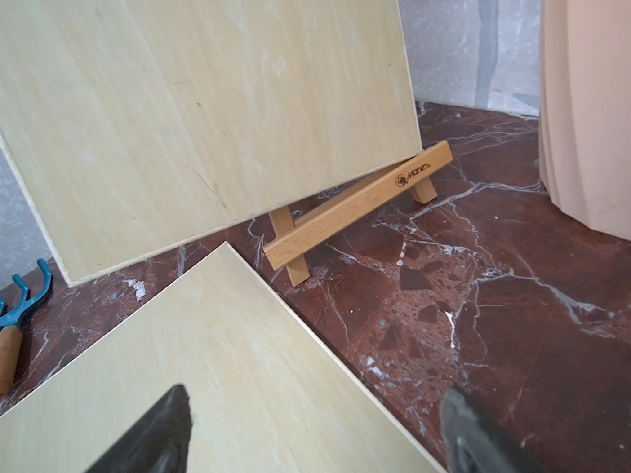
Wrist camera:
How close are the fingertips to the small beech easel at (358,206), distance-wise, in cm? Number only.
19.0
